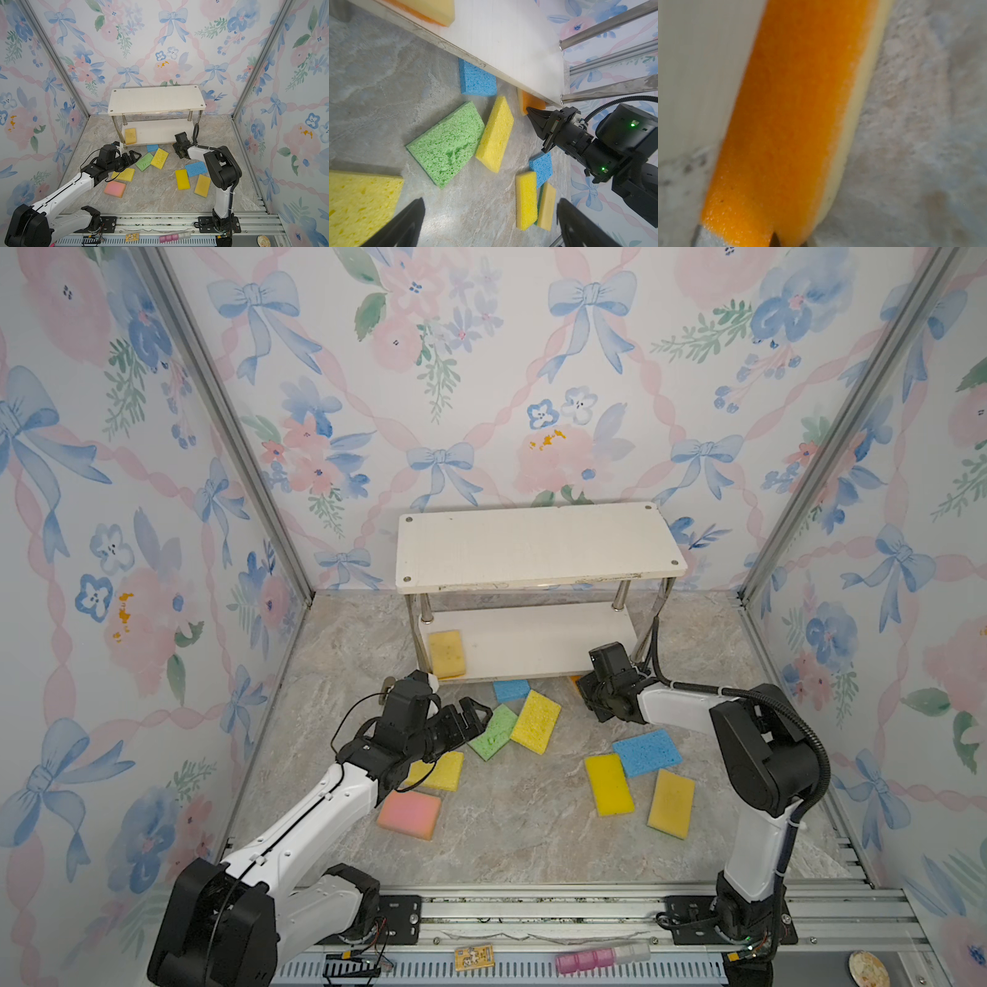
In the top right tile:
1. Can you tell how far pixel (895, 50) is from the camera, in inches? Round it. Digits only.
3
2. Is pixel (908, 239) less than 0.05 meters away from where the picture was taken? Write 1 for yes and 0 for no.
0
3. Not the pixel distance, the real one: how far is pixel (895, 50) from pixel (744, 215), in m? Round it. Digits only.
0.09
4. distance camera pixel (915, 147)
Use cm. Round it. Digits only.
7
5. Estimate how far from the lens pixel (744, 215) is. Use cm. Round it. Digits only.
9
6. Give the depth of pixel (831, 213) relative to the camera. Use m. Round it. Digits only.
0.09
